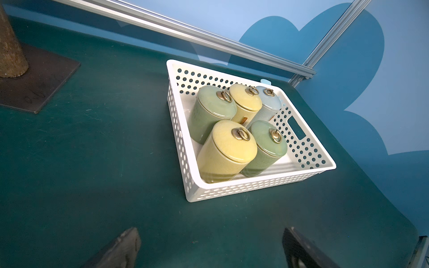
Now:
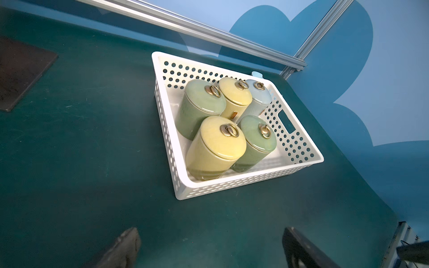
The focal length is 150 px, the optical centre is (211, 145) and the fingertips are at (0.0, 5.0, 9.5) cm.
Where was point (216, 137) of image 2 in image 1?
[228, 140]
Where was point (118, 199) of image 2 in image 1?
[131, 198]
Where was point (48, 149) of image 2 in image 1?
[69, 149]
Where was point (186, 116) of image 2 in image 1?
[197, 120]
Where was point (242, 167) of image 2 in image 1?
[252, 172]
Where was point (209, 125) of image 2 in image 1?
[220, 129]
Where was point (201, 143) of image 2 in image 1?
[213, 146]
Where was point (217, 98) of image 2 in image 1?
[228, 103]
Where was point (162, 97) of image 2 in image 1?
[176, 101]
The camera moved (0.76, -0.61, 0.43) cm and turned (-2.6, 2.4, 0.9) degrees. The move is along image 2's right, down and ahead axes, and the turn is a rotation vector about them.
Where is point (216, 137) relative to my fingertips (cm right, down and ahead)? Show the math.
Same point in image 1: (228, 140)
Lens distortion: small
With the camera's turn undone = (228, 140) rotated by (2.6, -2.4, -0.9) degrees = (222, 133)
Parallax in x = 222 - 216 = 6 px, too small to triangulate
Depth ~ 21.2 cm
Right of the camera = (x - centre x) * depth / focal length = (216 - 211) * 21.2 / 150 = 0.7 cm
Down from the camera = (y - centre y) * depth / focal length = (137 - 145) * 21.2 / 150 = -1.1 cm
Offset = (right, down, depth) - fingertips = (0.7, -1.1, 21.2) - (0.0, 5.0, 9.5) = (0.7, -6.1, 11.7) cm
Would closing now pinch that exact spot? no
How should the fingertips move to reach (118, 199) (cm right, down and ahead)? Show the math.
Same point in image 1: (131, 198)
Lens distortion: small
With the camera's turn undone = (131, 198) rotated by (2.6, -2.4, -0.9) degrees = (125, 193)
Parallax in x = 125 - 118 = 7 px, too small to triangulate
Depth ~ 20.2 cm
Right of the camera ~ -12.6 cm
Down from the camera ~ 6.7 cm
Offset = (right, down, depth) - fingertips = (-12.6, 6.7, 20.2) - (0.0, 5.0, 9.5) = (-12.6, 1.7, 10.7) cm
Would closing now pinch that exact spot? no
